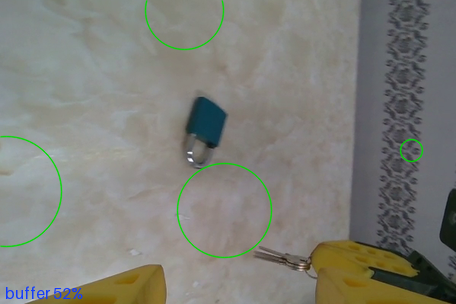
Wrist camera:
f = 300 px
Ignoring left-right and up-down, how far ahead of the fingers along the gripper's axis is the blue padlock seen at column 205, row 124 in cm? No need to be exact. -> 20
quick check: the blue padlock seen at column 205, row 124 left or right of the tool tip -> left
